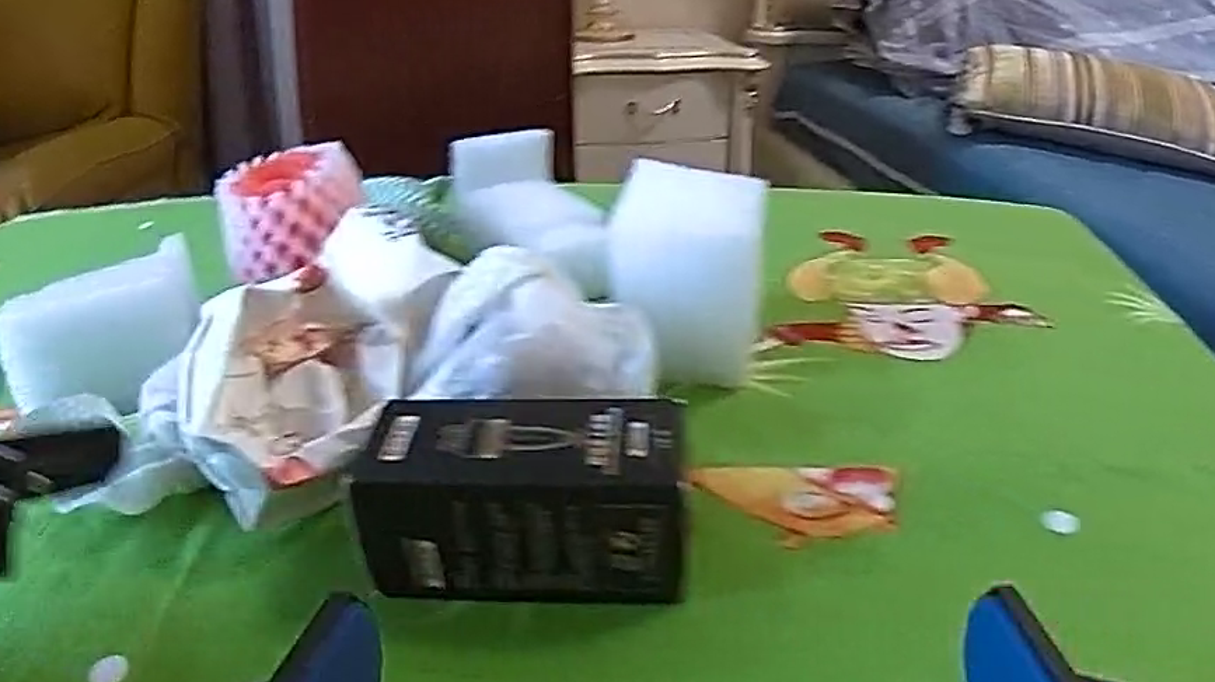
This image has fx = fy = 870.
Where in the image can you see any box?
Answer: (524, 502)
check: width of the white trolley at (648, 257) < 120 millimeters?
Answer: This photo doesn't show any white trolley.
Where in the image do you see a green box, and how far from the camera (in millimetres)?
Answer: I don't see the green box anywhere in the frame.
